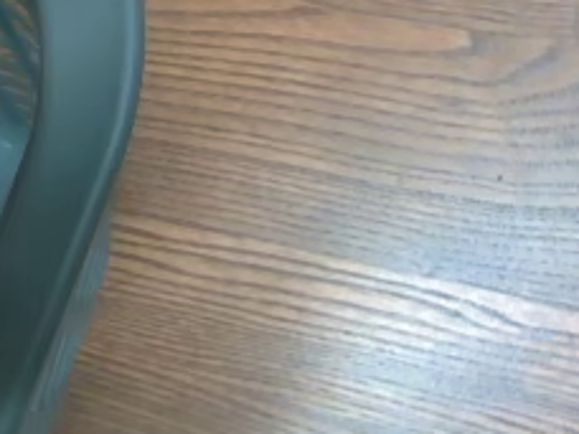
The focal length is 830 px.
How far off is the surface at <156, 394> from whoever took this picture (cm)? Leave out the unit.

40.3

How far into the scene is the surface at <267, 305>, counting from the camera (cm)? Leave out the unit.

40.9

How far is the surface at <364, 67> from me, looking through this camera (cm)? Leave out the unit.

42.3

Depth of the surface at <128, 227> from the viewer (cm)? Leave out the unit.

41.0

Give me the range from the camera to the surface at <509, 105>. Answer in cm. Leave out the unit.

42.3

